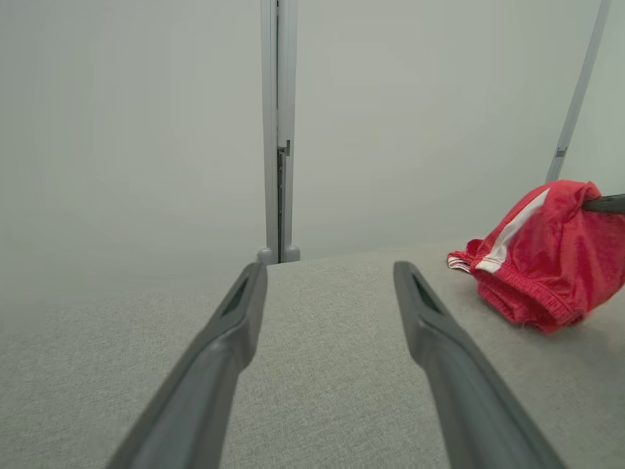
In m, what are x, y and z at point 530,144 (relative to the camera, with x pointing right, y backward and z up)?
(0.733, -1.021, 0.303)

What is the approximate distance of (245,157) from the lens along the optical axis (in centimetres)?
72.2

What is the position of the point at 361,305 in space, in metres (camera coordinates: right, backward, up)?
(0.056, -0.362, -0.082)

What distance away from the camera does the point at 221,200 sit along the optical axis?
74.0 centimetres

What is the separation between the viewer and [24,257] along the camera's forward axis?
25.47 inches

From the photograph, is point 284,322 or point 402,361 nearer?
point 402,361

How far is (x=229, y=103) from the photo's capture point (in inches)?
26.36

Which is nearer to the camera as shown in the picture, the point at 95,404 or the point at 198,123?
the point at 95,404

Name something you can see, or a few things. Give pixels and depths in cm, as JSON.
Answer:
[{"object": "garment", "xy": [546, 261], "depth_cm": 31.3}]

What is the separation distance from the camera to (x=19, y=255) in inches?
25.28

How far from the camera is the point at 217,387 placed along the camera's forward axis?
0.214 feet

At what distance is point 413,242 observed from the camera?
99.6 centimetres

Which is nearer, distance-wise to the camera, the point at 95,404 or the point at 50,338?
the point at 95,404

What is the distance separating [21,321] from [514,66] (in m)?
1.183

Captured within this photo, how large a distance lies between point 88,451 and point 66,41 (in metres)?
0.628

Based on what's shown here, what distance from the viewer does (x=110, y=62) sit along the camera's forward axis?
22.75 inches

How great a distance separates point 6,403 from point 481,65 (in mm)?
1084

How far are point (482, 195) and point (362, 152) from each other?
19.55 inches
